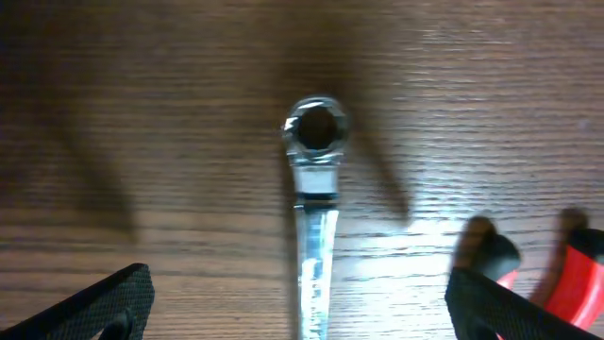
measured fingertip distance to the wrench at pixel (316, 178): 1.3 in.
